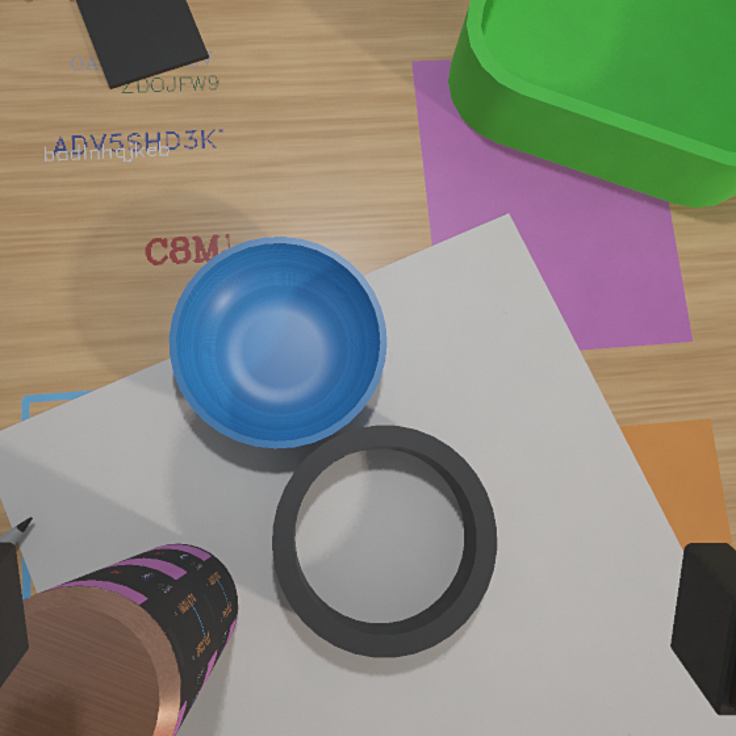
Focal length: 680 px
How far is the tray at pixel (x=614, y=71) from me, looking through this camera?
Approx. 35 centimeters.
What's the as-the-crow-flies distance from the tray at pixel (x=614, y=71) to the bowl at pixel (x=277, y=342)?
Approx. 22 centimeters.
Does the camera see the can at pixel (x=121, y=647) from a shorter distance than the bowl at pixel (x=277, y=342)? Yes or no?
Yes.
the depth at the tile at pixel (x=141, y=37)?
Approx. 33 centimeters.
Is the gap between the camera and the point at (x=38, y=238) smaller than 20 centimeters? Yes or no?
No.
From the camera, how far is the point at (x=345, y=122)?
Approx. 33 centimeters.
